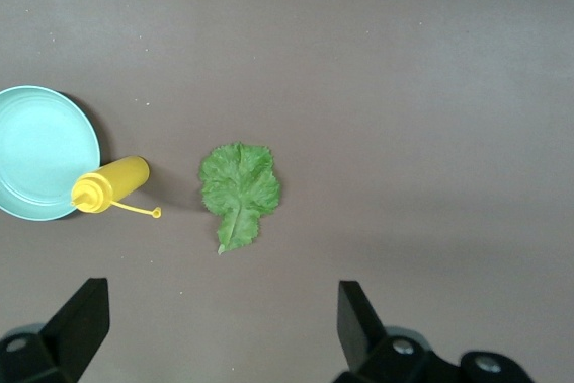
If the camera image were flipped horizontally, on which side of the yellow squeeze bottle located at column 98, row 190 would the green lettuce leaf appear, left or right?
Left
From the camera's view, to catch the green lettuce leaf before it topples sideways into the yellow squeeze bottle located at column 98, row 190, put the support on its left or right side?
Left
